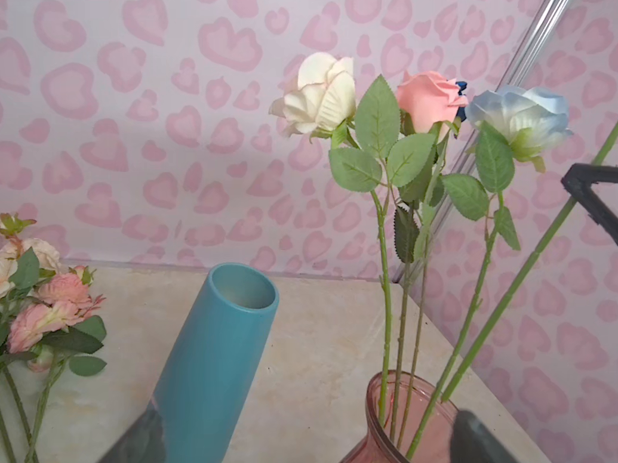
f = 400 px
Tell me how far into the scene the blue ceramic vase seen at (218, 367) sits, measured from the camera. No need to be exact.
36 centimeters

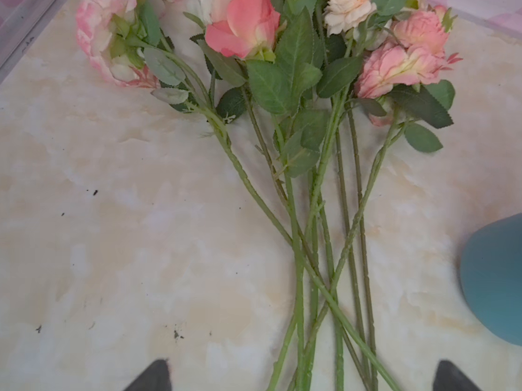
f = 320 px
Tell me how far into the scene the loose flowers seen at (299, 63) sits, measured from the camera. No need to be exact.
27 centimeters

